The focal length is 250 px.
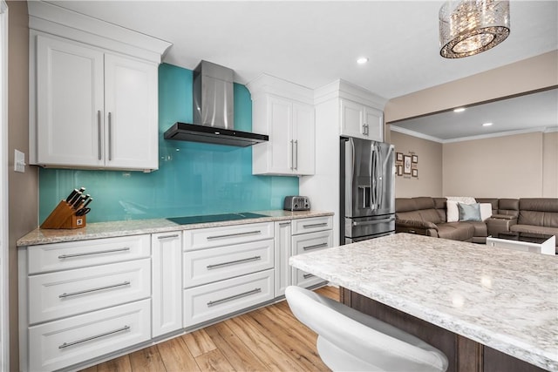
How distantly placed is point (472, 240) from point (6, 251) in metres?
6.25

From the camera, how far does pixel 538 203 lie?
5105 mm

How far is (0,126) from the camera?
1186mm

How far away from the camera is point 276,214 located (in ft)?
9.20

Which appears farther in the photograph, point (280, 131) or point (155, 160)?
point (280, 131)

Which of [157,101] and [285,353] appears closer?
[285,353]

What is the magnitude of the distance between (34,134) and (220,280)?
5.47 ft

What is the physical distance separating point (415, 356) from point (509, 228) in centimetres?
579

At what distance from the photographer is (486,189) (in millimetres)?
6176

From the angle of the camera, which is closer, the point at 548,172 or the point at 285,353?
the point at 285,353

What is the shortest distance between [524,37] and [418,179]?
4338mm

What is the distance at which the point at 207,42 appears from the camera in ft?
7.08

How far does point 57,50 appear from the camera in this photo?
1.76 metres

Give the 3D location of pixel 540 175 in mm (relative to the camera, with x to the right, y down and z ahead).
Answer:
(5596, -223, 5434)

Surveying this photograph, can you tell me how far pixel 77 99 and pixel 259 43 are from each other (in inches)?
57.6

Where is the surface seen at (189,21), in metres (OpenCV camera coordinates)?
(-0.66, -1.23, 1.89)

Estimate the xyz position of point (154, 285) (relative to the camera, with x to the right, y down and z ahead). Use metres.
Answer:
(-0.90, 0.72, 1.85)

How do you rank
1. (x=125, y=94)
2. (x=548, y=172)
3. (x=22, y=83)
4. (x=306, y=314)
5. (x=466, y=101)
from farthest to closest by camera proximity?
(x=548, y=172) → (x=466, y=101) → (x=125, y=94) → (x=22, y=83) → (x=306, y=314)

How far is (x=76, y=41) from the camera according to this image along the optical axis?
183cm

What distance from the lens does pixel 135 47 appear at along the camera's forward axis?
6.69 feet

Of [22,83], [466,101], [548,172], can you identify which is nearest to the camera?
[22,83]

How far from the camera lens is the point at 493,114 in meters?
4.56

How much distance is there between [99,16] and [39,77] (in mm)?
600
